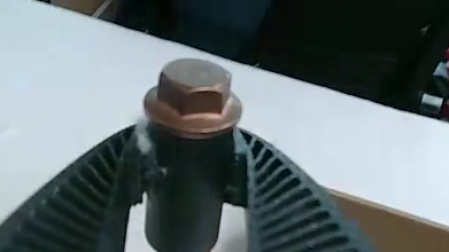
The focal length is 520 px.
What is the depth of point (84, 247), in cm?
8.8
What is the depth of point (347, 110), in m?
0.51
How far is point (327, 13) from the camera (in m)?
0.69
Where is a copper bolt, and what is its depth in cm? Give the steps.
Location: (192, 102)
Edge pixels: (159, 78), (237, 123)
Size in the image = √((237 - 159)² + (123 - 78)²) = 90 px
Physical size ≈ 2.0 cm
Distance from the camera = focal length × physical size / size in the image = 520 × 2.0 / 90 = 11.6 cm
